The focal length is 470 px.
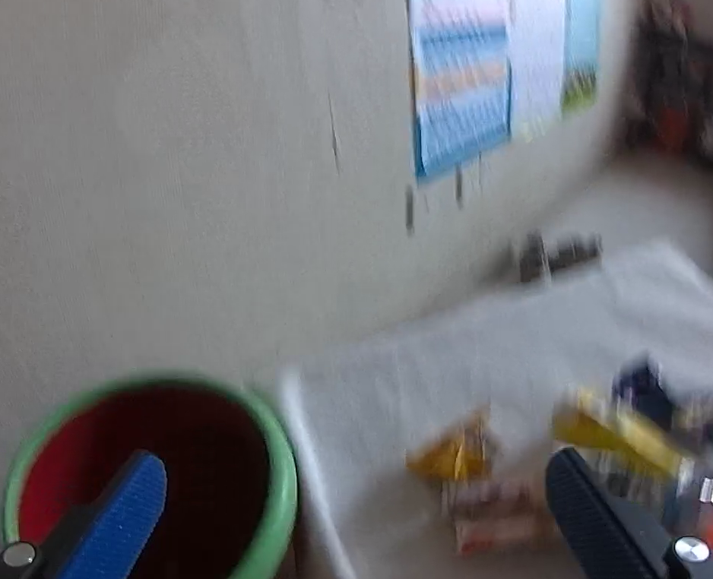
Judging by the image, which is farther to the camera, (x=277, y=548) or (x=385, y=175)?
(x=385, y=175)

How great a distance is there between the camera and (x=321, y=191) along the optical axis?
0.684m

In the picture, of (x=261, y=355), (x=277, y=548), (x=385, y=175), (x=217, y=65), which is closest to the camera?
(x=277, y=548)

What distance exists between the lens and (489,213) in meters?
1.137

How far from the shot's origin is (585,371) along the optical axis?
0.379m

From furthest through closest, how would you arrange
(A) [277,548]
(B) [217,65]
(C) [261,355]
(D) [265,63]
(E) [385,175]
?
(E) [385,175] > (C) [261,355] > (D) [265,63] > (B) [217,65] > (A) [277,548]

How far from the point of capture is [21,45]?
30.8 centimetres

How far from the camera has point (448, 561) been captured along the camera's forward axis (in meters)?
0.258

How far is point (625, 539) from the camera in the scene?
68mm

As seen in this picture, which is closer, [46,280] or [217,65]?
[46,280]

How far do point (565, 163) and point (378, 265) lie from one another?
38.49 inches

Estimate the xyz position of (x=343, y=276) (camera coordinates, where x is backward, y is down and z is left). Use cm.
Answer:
(-79.9, -2.3, 2.3)

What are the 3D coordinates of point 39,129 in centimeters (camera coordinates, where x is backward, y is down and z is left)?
(-35.9, -16.0, 30.4)

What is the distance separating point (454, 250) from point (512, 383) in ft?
2.334

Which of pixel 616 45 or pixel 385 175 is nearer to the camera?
pixel 385 175

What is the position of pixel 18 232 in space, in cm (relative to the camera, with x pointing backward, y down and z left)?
(-37.8, -6.4, 33.6)

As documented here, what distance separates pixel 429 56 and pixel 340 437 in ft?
2.211

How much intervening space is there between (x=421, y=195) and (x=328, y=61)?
14.11 inches

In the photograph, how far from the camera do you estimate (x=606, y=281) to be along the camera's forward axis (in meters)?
0.482

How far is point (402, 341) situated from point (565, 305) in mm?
179

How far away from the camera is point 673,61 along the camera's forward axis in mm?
1908

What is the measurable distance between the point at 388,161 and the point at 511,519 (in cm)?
63.4

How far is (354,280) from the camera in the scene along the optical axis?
82.4 centimetres
